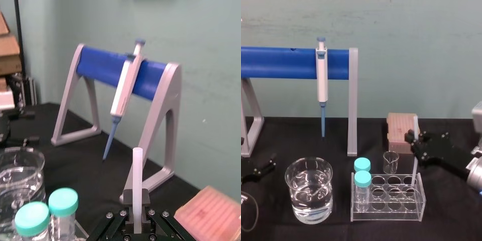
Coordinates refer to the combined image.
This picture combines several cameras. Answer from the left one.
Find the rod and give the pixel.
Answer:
[137, 175]

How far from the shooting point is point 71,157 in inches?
20.49

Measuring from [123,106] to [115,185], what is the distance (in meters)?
0.183

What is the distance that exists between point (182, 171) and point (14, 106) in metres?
1.451

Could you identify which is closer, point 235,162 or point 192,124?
point 235,162

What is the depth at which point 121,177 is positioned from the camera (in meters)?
0.466

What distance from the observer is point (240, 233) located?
0.990ft

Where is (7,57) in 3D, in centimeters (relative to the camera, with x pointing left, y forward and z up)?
(91.1, 160.4, 51.2)

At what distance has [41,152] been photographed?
527 millimetres

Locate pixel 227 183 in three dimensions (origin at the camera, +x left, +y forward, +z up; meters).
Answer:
(-0.376, 0.678, -0.221)

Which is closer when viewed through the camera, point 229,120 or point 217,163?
point 229,120

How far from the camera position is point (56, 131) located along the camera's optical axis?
55.3cm

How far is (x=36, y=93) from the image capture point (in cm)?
169.5

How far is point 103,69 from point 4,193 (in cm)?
30.6

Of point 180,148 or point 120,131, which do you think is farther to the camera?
point 120,131

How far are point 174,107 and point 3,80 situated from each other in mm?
1661

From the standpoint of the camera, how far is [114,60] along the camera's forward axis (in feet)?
1.403

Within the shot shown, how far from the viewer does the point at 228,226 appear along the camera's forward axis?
30.5cm
